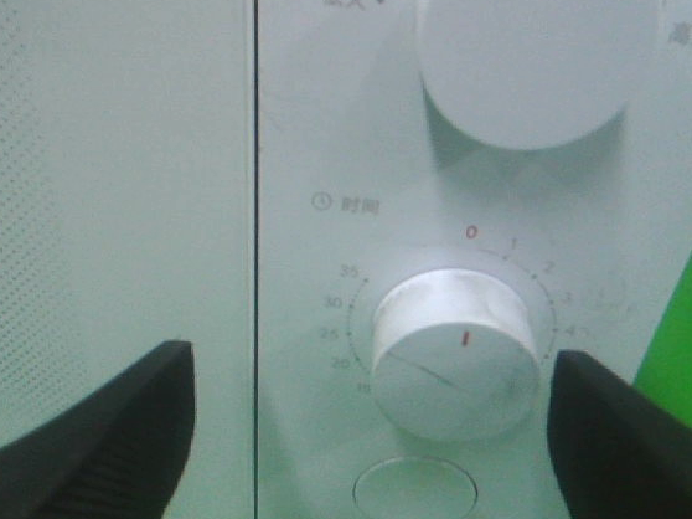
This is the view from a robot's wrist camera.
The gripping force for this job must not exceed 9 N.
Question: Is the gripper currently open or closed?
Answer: Open.

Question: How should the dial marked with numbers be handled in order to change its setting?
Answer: Grip its sides and rotate gently.

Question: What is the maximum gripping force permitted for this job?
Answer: The maximum permitted gripping force is 9 N.

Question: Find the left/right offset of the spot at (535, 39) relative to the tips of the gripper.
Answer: 2.4 cm to the right

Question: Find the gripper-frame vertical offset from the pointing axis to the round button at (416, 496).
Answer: 6.3 cm down

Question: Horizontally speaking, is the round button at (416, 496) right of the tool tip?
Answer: yes

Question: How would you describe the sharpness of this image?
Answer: The image is somewhat soft and blurry, which makes the smaller markings difficult to read.

